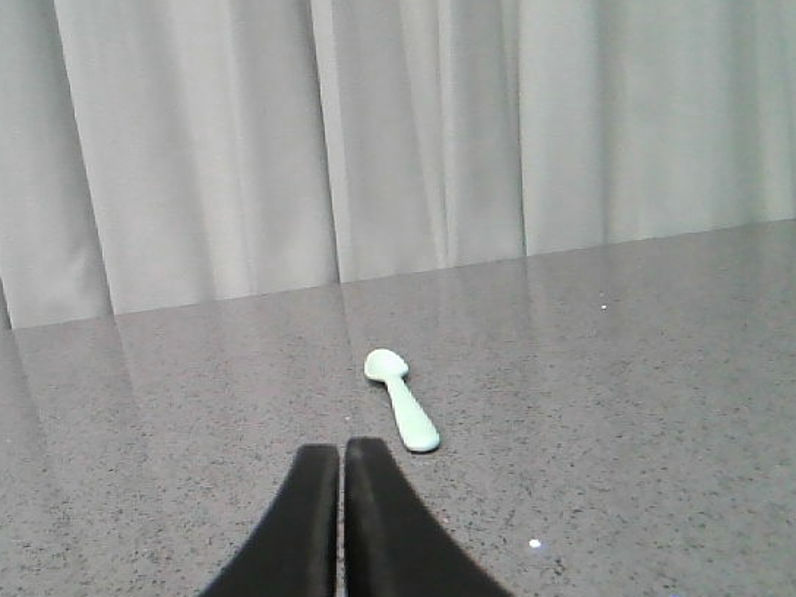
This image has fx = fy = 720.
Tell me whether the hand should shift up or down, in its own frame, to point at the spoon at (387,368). down
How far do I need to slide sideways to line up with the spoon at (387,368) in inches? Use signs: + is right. +1.7
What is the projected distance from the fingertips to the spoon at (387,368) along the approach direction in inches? 15.3
